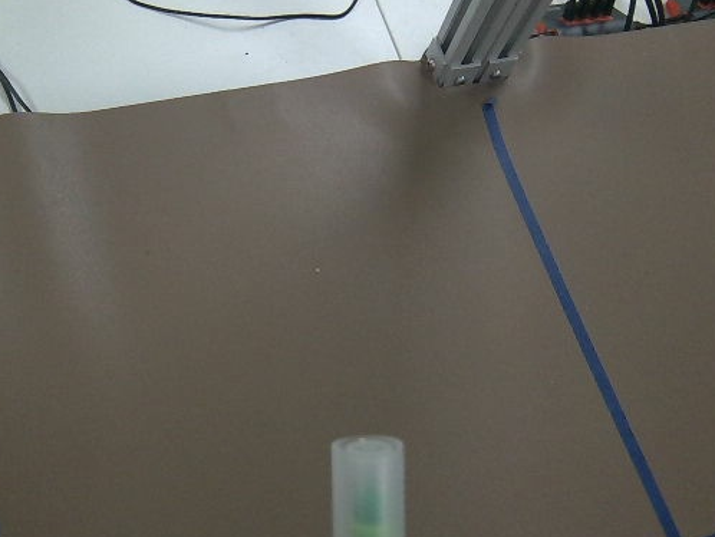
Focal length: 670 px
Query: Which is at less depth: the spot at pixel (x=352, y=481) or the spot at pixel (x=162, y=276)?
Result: spot at pixel (x=352, y=481)
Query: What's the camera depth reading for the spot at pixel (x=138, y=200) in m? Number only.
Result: 0.450
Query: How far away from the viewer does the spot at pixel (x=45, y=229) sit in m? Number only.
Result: 0.429
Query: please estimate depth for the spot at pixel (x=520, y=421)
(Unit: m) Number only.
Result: 0.447
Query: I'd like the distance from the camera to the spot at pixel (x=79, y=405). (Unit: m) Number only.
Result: 0.392
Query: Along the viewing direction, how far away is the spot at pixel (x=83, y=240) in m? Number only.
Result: 0.431
